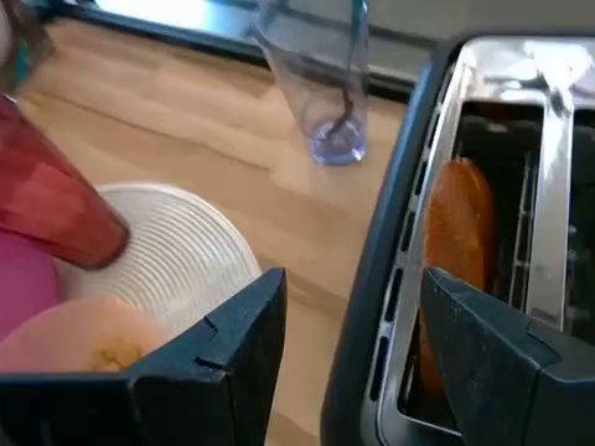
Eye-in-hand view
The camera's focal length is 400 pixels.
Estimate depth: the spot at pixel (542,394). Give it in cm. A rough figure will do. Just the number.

6

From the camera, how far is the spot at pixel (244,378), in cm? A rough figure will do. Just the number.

7

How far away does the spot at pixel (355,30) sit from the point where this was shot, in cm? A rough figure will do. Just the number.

28

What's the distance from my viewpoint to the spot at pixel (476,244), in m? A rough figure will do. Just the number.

0.14

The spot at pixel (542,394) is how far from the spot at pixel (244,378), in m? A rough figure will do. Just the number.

0.05

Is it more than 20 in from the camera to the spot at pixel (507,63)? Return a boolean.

false

